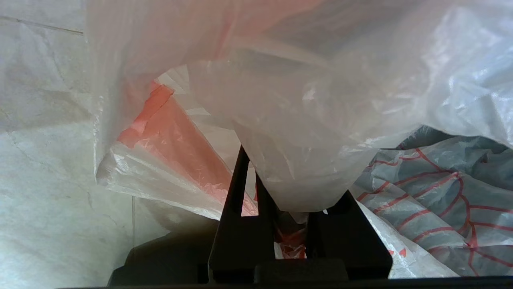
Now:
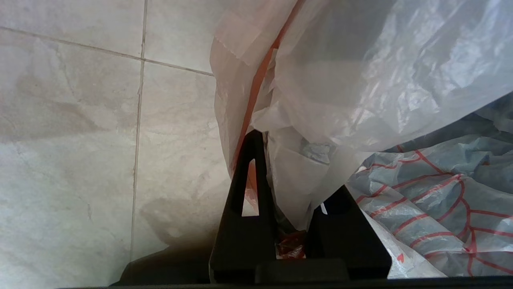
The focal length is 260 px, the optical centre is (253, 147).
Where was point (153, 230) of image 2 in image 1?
[154, 217]
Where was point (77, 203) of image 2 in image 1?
[77, 191]
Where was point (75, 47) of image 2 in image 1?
[62, 33]
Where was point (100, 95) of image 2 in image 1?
[91, 82]
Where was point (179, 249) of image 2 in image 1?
[180, 234]
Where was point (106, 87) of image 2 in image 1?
[97, 74]
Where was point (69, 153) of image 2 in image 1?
[65, 142]
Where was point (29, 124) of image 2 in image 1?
[22, 113]
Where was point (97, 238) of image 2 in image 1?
[100, 225]
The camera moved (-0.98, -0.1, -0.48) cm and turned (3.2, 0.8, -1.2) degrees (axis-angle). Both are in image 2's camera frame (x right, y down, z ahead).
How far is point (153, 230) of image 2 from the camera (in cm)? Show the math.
In image 1: (154, 217)
Lens distortion: small
Corrected for the turn = (154, 217) rotated by (-3.2, -0.8, 1.2) degrees = (146, 231)
Shift in x = 146 − 153 = -7 px, too small to triangulate
Estimated depth ≈ 48.7 cm
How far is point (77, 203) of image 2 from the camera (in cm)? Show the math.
In image 1: (77, 191)
Lens distortion: small
Corrected for the turn = (77, 191) rotated by (-3.2, -0.8, 1.2) degrees = (69, 203)
Shift in x = 69 − 77 = -8 px, too small to triangulate
Estimated depth ≈ 42.1 cm
